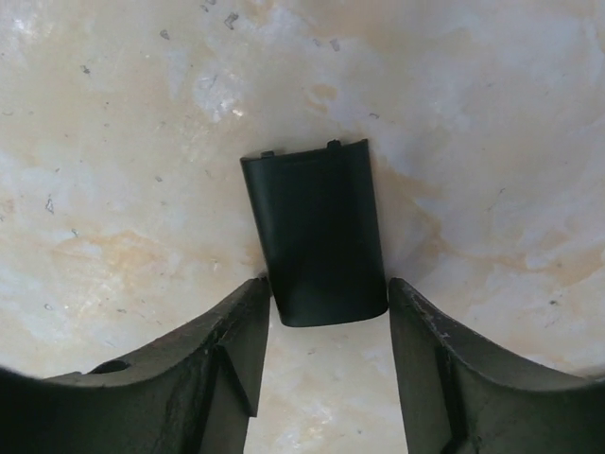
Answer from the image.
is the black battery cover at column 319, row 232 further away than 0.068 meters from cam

yes

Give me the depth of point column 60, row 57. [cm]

12.0

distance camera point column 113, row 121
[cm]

12.8

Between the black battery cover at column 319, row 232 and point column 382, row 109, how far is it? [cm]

4.2

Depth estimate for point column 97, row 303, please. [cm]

16.4

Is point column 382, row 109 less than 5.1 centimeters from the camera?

no

